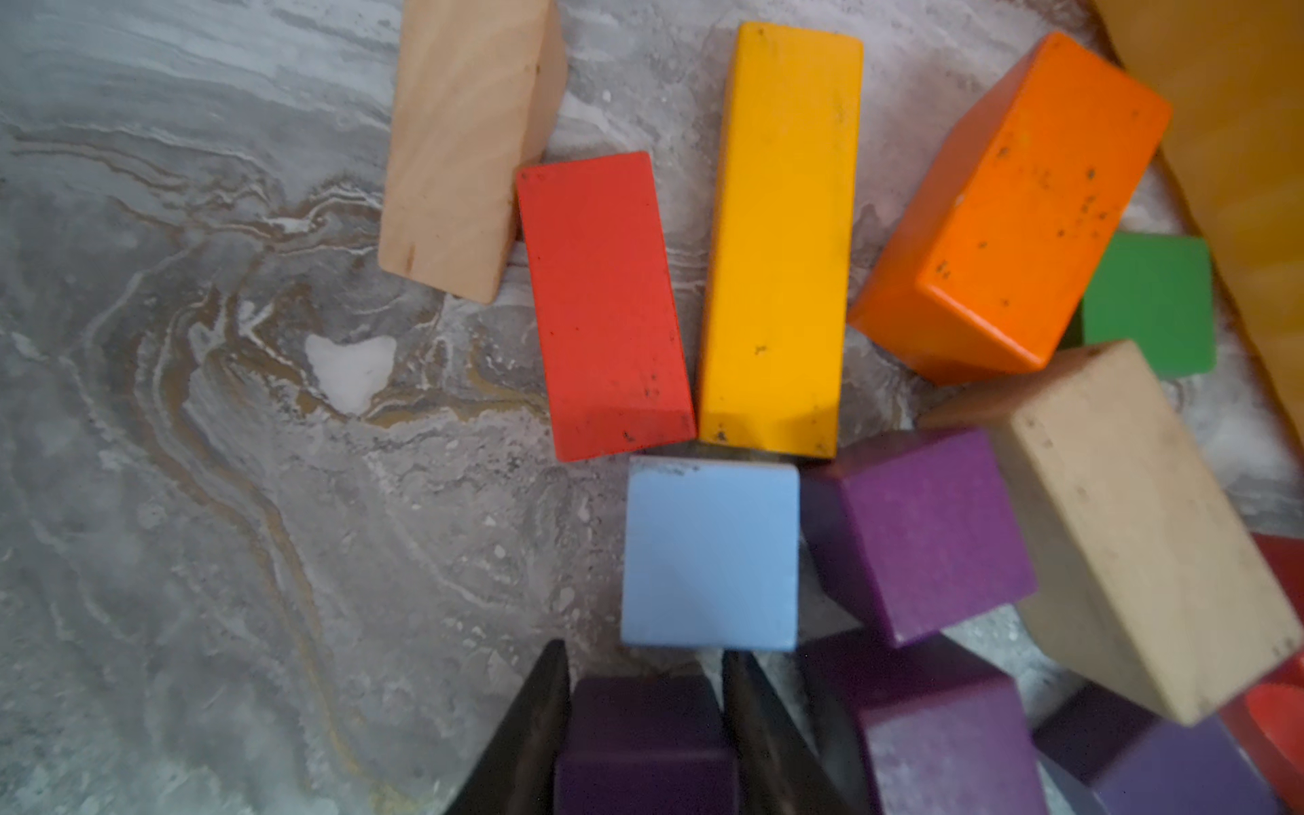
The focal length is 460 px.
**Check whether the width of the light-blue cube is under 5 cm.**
Yes.

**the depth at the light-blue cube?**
7.9 cm.

